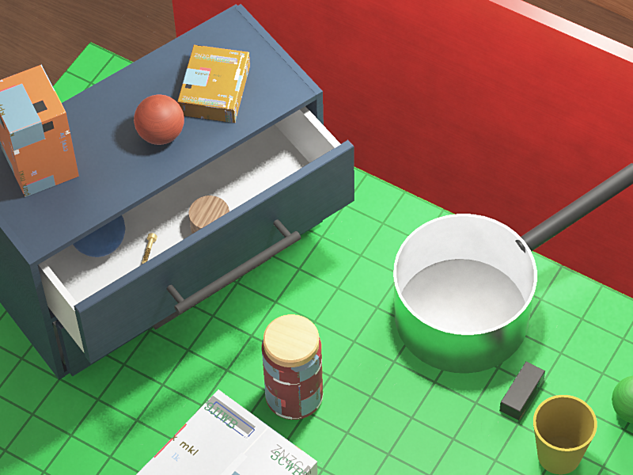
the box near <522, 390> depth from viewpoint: 2.35 meters
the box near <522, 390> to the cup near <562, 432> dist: 0.07 meters
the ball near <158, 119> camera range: 2.22 meters
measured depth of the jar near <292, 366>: 2.25 meters
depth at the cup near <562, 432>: 2.33 meters
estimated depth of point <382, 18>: 2.64 meters
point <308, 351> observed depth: 2.25 meters
